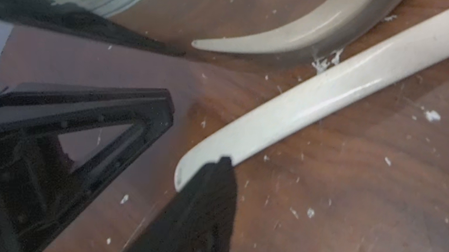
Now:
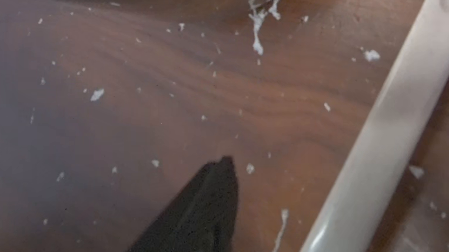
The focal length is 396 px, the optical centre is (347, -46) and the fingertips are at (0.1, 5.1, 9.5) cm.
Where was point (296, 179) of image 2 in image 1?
[355, 229]
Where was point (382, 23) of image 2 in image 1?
[443, 86]
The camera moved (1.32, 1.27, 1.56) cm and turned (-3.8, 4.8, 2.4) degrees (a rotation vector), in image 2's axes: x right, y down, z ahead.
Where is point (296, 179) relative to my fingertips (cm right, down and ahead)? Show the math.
In image 1: (355, 229)
Lens distortion: small
Corrected for the turn = (355, 229) rotated by (3.8, -4.8, -2.4) degrees = (333, 192)
Parallax in x = 333 - 296 = 37 px
Pixels from centre = 333 - 347 = -14 px
Depth = (focal length · move right - pixels from centre · move ahead) / parallax = (396 · 1.32 - (-14) · 1.56) / 37 = (522.72 - (-21.84)) / 37 = 544.56 / 37 = 14.7 cm
Right of the camera ≈ -1.9 cm
Down from the camera ≈ 7.8 cm
Offset = (right, down, depth) - fingertips = (-1.9, 7.8, 14.7) - (0.1, 5.1, 9.5) = (-2.0, 2.7, 5.2) cm
Would closing now pinch that exact spot? no
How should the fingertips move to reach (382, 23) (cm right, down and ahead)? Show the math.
In image 1: (443, 86)
Lens distortion: small
Corrected for the turn = (443, 86) rotated by (3.8, -4.8, -2.4) degrees = (412, 52)
Parallax in x = 412 - 382 = 30 px
Pixels from centre = 412 - 347 = 65 px
Depth = (focal length · move right - pixels from centre · move ahead) / parallax = (396 · 1.32 - 65 · 1.56) / 30 = (522.72 - 101.4) / 30 = 421.32 / 30 = 14.0 cm
Right of the camera ≈ 1.2 cm
Down from the camera ≈ 2.3 cm
Offset = (right, down, depth) - fingertips = (1.2, 2.3, 14.0) - (0.1, 5.1, 9.5) = (1.1, -2.8, 4.5) cm
Would closing now pinch that exact spot? no
